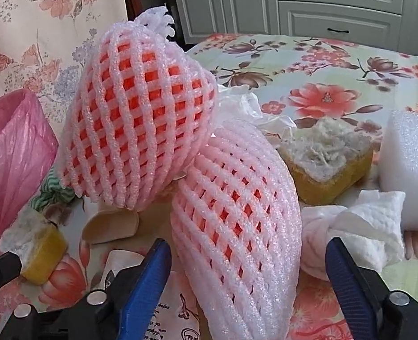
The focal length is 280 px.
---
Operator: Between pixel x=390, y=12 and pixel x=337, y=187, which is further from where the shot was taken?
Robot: pixel x=390, y=12
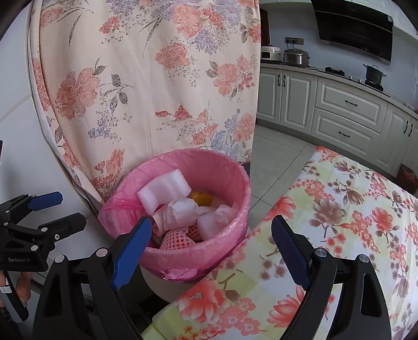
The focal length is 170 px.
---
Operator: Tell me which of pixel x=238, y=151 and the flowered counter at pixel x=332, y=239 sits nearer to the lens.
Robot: the flowered counter at pixel x=332, y=239
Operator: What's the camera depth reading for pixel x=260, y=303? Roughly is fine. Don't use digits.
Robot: seventeen centimetres
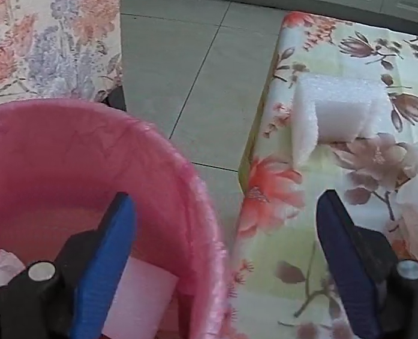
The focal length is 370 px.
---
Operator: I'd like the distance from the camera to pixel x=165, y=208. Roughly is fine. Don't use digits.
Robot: twenty-seven centimetres
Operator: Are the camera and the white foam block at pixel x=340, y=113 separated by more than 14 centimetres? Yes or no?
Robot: yes
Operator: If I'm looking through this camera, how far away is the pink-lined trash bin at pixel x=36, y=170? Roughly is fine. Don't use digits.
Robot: twenty-eight centimetres
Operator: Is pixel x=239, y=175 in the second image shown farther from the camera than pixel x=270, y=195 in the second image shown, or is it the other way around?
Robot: pixel x=270, y=195 in the second image shown
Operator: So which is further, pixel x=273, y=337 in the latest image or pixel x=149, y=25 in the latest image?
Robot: pixel x=149, y=25 in the latest image
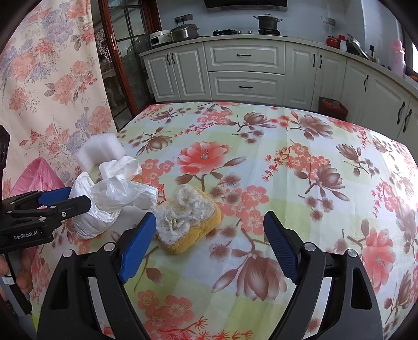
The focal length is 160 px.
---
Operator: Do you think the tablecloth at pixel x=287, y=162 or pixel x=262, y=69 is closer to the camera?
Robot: the tablecloth at pixel x=287, y=162
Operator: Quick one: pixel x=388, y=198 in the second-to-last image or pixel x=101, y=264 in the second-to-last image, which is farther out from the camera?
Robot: pixel x=388, y=198 in the second-to-last image
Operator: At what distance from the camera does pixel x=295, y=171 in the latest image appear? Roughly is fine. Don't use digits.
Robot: nineteen centimetres
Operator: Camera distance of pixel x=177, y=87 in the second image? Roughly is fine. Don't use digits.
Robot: thirty-seven centimetres
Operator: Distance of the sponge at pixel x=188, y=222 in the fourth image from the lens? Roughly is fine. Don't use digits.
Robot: fourteen centimetres
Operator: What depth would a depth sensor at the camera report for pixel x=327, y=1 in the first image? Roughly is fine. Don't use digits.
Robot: one hundred twenty-three centimetres
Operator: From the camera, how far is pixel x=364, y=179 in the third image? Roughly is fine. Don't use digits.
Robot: thirty centimetres
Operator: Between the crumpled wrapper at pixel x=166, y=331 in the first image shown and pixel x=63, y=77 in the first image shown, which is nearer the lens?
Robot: the crumpled wrapper at pixel x=166, y=331 in the first image shown
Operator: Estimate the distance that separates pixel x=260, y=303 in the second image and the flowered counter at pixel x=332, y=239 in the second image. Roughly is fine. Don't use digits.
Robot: seventeen centimetres
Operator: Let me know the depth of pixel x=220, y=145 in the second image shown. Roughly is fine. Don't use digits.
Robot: fifty-seven centimetres
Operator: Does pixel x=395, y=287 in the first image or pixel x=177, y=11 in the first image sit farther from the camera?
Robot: pixel x=177, y=11 in the first image
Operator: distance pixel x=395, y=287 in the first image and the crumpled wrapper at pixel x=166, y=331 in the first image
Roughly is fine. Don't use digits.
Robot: thirteen centimetres
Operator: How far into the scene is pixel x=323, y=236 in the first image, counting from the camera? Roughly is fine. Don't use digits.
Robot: thirteen centimetres
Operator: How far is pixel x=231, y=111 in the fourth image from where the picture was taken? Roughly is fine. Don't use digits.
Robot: thirty-two centimetres
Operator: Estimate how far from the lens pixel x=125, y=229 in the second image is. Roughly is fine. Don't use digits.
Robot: twenty-four centimetres
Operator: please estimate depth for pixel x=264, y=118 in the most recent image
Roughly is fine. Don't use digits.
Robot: twenty-nine centimetres
